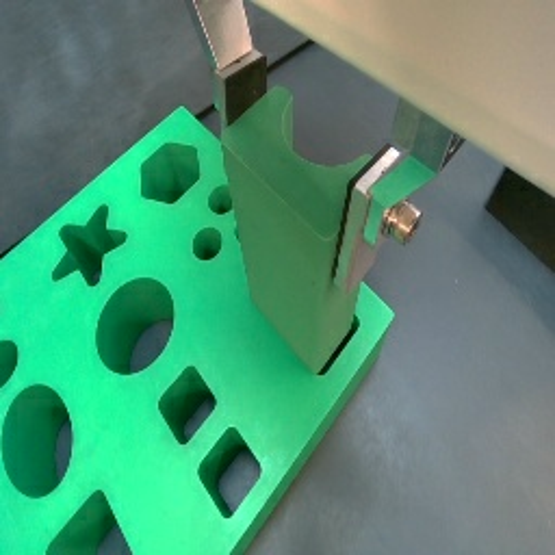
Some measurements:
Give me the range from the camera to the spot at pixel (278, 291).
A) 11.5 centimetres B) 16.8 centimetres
B) 16.8 centimetres
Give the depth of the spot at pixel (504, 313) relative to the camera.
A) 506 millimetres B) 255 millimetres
B) 255 millimetres
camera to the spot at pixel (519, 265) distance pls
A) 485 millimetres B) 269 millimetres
B) 269 millimetres
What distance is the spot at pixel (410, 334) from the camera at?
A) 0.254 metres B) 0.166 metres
A) 0.254 metres
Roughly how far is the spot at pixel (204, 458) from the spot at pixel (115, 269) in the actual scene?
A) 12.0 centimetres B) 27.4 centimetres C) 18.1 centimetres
A) 12.0 centimetres
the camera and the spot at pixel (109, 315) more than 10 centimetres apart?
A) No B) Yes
B) Yes
